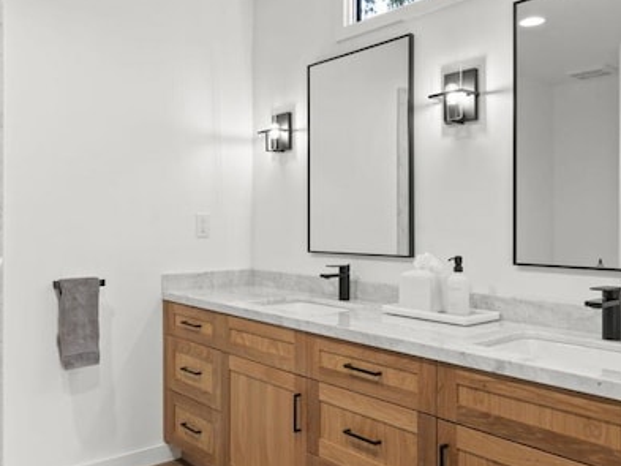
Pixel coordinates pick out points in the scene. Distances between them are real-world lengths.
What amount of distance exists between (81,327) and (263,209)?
1243mm

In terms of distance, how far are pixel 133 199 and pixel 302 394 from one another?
137 centimetres

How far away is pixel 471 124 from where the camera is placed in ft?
8.15

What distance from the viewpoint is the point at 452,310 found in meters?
2.32

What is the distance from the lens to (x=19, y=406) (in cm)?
261

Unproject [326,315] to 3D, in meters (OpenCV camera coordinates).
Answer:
(0.06, 0.34, 2.48)

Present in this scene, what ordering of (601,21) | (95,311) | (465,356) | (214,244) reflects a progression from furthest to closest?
(214,244)
(95,311)
(601,21)
(465,356)

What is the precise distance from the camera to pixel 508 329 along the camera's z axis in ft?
7.25

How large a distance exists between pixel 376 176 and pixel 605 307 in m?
1.17

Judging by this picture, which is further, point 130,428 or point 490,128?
point 130,428

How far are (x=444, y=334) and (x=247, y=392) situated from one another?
0.97 m

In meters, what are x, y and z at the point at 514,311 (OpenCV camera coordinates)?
(0.76, 0.30, 2.34)

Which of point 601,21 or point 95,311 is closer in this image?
point 601,21

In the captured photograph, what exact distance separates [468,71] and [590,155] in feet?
1.95

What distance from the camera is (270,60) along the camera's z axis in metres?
3.40

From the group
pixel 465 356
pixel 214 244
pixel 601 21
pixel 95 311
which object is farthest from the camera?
pixel 214 244

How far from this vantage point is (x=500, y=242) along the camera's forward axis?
2408 mm

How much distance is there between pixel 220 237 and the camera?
338cm

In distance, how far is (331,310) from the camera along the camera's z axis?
2.71m

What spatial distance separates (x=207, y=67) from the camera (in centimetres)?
331

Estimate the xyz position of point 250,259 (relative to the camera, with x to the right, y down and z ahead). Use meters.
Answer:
(-0.36, 0.16, 3.53)

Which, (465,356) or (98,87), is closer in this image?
(465,356)

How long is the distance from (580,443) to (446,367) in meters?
0.40
